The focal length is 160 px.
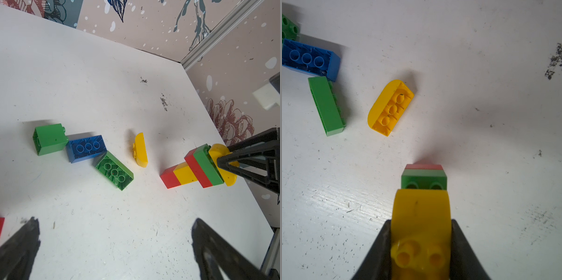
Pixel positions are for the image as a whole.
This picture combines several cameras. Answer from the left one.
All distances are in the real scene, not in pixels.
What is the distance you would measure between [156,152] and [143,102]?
0.469 ft

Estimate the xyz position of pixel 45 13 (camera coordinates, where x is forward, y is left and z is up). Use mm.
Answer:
(354, 236, 298)

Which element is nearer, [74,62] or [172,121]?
[74,62]

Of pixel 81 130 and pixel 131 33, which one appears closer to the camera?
pixel 81 130

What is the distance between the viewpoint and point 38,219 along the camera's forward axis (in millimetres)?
191

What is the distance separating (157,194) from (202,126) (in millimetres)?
372

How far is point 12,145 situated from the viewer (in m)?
0.20

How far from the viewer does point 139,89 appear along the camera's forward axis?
468mm

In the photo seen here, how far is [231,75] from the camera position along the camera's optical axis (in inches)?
27.80

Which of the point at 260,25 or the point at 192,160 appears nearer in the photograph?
the point at 192,160

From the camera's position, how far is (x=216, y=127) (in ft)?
2.52

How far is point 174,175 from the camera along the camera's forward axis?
35.0cm

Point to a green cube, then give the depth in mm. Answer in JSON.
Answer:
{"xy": [48, 140], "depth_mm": 208}

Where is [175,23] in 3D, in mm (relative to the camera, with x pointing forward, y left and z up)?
(594, -124, 400)

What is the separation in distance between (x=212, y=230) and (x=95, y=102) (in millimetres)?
308

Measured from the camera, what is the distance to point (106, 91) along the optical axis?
374mm

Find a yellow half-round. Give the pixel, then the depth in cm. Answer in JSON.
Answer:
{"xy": [141, 150], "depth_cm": 32.4}

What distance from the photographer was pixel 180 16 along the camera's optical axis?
0.58 m

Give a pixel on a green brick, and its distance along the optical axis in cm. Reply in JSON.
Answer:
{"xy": [114, 171], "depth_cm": 27.2}

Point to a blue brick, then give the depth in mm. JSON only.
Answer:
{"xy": [87, 148], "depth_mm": 267}

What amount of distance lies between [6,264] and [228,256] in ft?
0.31
